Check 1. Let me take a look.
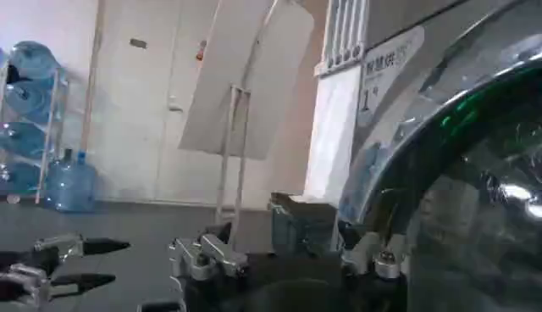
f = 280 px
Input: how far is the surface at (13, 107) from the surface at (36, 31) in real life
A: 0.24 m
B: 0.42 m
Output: B: 0.42 m
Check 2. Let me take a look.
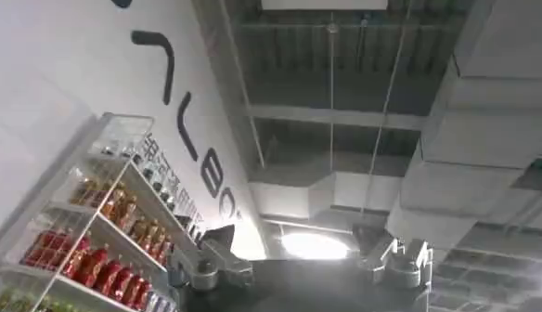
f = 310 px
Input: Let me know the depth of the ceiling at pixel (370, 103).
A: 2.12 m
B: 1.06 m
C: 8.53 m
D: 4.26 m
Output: D: 4.26 m
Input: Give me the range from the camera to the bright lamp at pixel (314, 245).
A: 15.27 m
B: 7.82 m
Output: B: 7.82 m
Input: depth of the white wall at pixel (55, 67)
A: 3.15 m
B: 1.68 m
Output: B: 1.68 m
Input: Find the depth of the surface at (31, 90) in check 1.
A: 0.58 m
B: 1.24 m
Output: B: 1.24 m
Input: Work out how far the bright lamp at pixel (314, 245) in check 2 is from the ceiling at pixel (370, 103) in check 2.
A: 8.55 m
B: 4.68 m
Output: B: 4.68 m
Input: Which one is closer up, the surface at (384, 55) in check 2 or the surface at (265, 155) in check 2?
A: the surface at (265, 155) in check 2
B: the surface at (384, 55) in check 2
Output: B: the surface at (384, 55) in check 2
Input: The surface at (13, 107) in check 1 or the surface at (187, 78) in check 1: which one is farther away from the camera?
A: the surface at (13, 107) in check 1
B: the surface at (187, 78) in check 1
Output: B: the surface at (187, 78) in check 1
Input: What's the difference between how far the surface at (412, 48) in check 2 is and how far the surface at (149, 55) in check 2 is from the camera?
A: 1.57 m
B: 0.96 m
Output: A: 1.57 m
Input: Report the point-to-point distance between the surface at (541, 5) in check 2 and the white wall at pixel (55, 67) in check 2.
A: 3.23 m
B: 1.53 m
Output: A: 3.23 m
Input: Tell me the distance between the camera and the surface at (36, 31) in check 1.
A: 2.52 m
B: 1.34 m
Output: B: 1.34 m
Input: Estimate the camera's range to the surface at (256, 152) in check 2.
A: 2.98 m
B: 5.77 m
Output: B: 5.77 m
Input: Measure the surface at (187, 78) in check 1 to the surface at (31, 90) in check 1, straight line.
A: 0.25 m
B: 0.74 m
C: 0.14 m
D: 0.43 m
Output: B: 0.74 m
